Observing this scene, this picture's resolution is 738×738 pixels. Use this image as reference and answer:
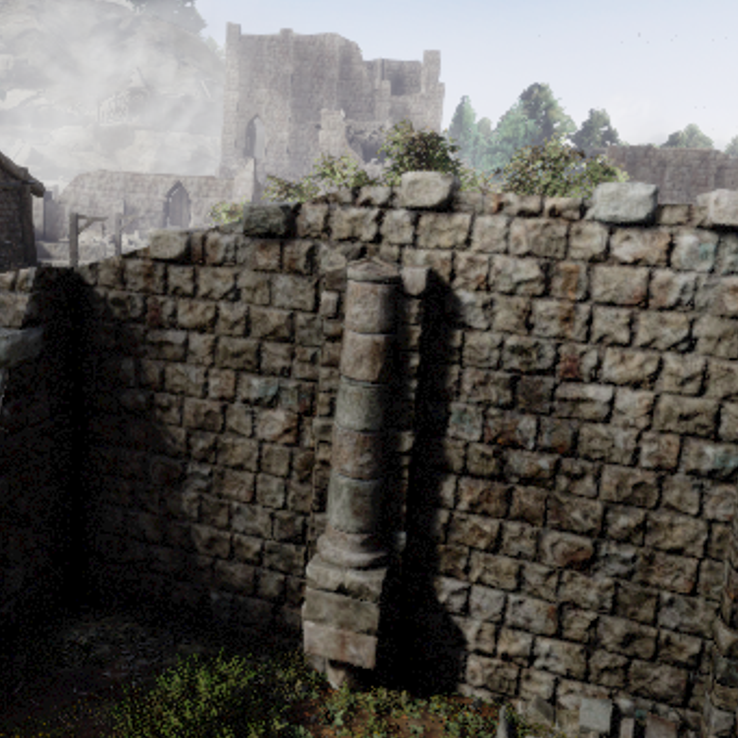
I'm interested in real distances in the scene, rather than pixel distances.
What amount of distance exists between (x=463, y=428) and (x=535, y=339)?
145 cm

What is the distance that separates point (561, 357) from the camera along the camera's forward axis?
8.50 meters

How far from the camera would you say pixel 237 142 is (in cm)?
6434

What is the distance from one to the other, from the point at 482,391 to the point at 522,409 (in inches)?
20.3

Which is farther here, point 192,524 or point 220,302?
point 192,524

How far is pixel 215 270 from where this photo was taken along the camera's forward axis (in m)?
9.44

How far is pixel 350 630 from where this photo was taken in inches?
356

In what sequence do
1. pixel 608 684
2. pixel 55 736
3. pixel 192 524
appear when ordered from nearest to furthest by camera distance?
pixel 55 736 < pixel 608 684 < pixel 192 524

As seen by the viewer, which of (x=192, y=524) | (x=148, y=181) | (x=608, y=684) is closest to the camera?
(x=608, y=684)

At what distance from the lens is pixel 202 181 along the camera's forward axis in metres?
46.0

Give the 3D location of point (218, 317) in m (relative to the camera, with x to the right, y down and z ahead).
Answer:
(-2.11, -0.74, 9.57)

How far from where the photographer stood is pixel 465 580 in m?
9.38

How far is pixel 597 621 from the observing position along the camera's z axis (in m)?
8.98

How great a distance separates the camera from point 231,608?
10.4 m

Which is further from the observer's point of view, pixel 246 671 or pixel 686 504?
pixel 246 671

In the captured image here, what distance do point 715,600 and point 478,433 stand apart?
330cm

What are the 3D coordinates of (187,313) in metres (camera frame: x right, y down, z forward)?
(-2.57, -0.81, 9.68)

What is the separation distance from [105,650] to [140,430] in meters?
3.04

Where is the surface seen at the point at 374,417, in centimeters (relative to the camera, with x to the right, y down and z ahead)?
(5, 57, 867)

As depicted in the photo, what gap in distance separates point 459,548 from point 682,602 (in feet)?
8.78

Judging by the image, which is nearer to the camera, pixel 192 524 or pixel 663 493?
pixel 663 493

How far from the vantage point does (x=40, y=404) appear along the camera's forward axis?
973cm

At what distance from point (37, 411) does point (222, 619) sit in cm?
408
